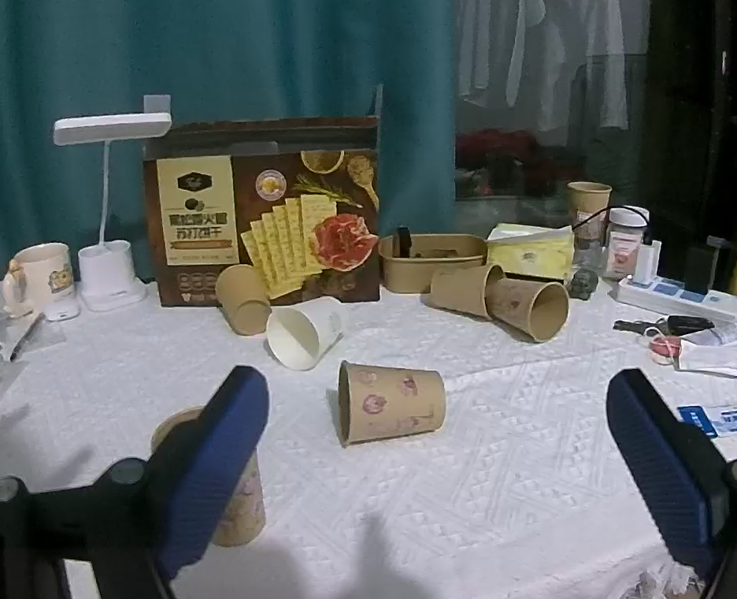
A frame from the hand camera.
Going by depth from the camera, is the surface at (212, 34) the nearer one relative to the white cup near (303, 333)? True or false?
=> false
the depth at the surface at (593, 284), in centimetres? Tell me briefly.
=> It's roughly 65.6 cm from the lens.
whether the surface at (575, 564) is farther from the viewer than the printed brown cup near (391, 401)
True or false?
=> false
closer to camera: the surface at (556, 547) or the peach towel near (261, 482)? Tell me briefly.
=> I don't see any peach towel in this image.
